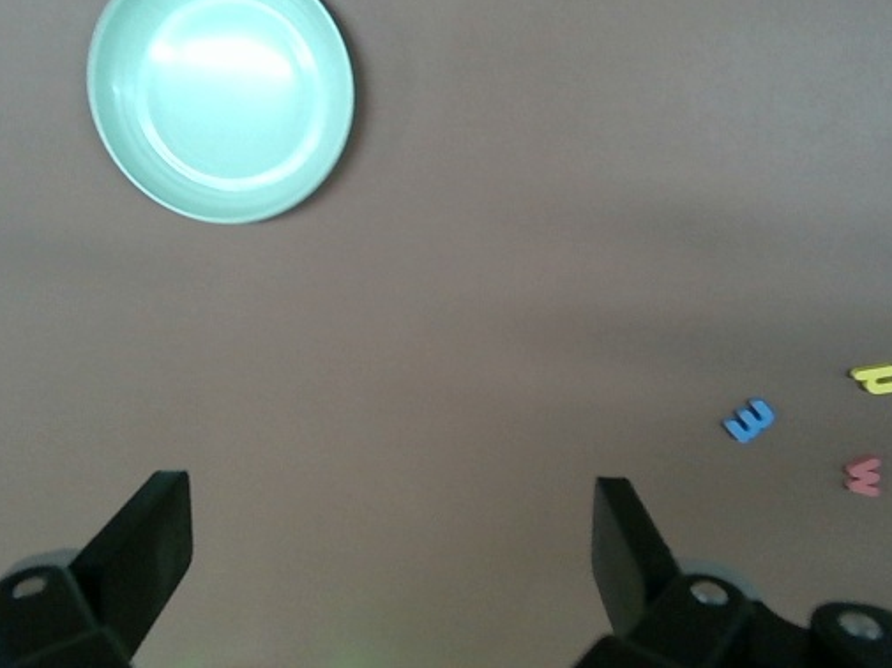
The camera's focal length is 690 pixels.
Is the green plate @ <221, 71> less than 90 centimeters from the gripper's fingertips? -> yes
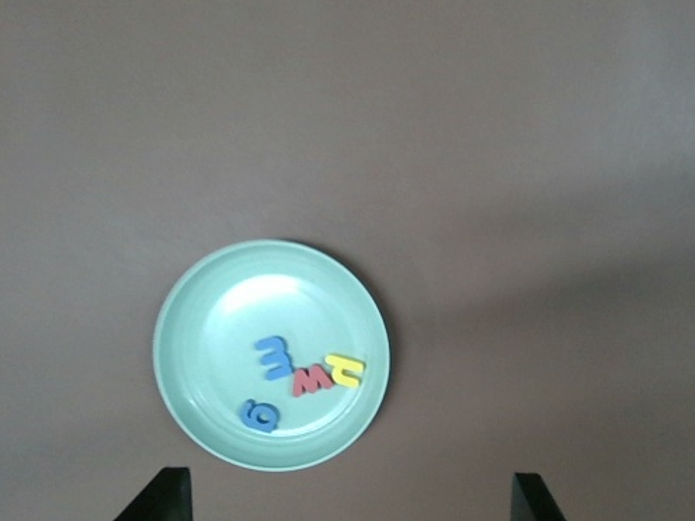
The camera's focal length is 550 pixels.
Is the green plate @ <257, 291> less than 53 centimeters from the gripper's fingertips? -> yes
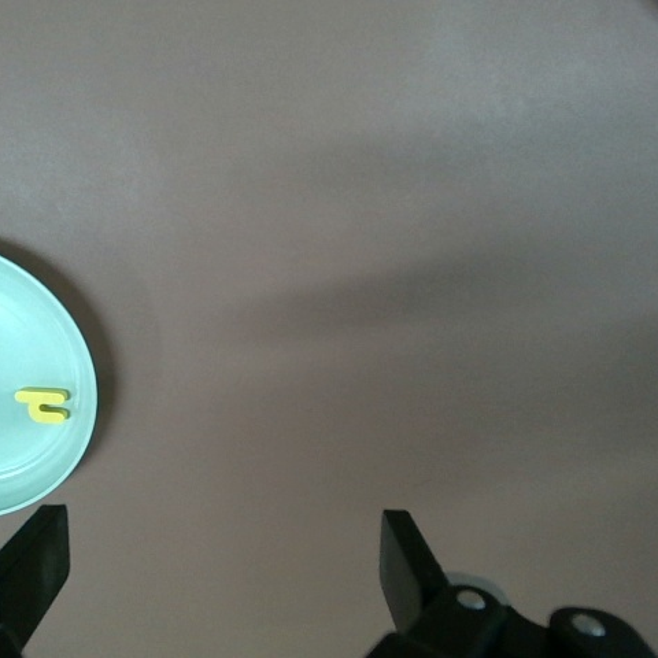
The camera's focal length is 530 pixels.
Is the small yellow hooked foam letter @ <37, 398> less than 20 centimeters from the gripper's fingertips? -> no
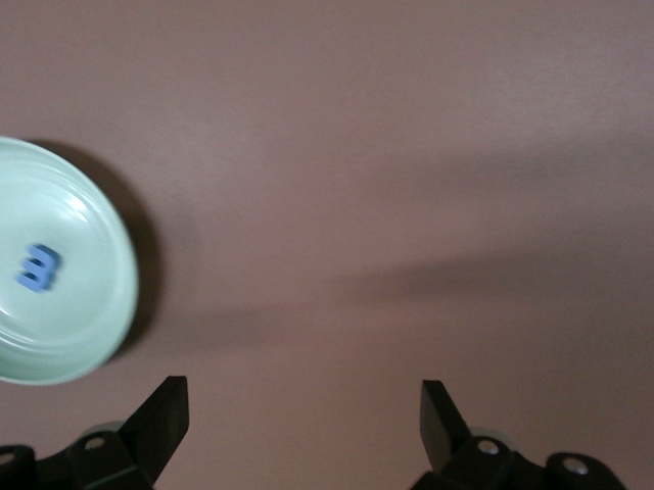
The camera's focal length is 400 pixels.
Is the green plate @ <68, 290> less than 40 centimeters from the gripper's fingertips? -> yes
